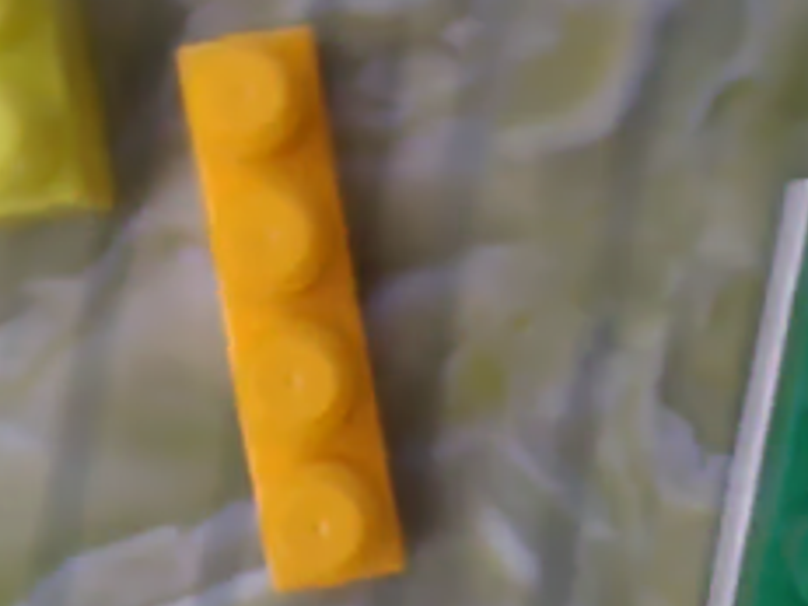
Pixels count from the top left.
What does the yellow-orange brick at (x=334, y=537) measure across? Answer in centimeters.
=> Around 2.9 cm across.
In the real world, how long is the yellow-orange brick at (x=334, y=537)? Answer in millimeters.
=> 123 mm end to end.
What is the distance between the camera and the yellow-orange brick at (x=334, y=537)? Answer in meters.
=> Maybe 0.345 m.
